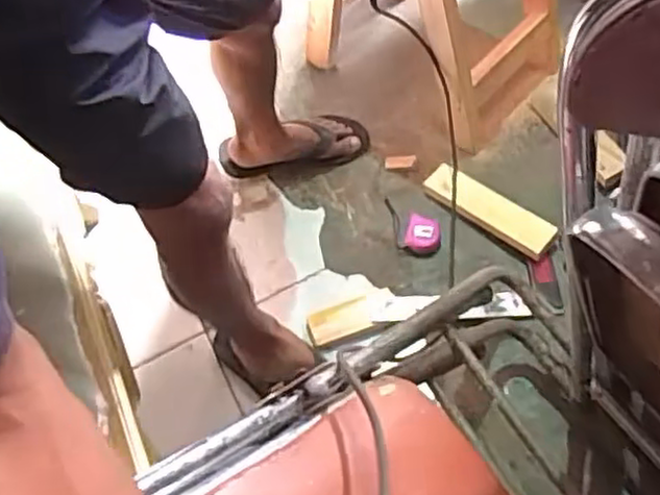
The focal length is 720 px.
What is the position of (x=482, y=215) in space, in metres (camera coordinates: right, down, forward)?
(0.250, -0.056, 1.165)

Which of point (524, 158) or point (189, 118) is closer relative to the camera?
point (189, 118)

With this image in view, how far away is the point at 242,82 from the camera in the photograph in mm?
1041

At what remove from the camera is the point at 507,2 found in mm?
1513

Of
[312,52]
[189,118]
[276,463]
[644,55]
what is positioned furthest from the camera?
[312,52]

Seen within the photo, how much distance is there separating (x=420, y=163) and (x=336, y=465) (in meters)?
0.802

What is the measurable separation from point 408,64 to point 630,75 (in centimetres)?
110.3

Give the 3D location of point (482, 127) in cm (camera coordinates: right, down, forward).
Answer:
(27.6, -22.0, 127.1)

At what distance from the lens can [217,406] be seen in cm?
114.4

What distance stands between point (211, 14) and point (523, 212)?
0.635 m

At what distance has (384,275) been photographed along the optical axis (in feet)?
3.964

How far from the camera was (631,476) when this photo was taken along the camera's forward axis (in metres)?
0.985

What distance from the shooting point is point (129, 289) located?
45.21 inches

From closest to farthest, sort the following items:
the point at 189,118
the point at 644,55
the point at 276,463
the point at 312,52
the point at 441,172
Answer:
the point at 644,55 < the point at 276,463 < the point at 189,118 < the point at 441,172 < the point at 312,52

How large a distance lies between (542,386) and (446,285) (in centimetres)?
21.8

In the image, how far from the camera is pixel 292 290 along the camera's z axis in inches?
47.15

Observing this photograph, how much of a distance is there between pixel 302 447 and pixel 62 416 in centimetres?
31.9

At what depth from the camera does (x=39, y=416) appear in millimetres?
297

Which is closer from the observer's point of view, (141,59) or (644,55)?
(644,55)

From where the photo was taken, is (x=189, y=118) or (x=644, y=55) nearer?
(x=644, y=55)

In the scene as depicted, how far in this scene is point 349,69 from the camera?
4.689 ft

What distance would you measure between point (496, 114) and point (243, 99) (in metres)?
0.492

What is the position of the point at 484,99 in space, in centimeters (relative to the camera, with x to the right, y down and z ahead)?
(28.2, -27.2, 127.4)
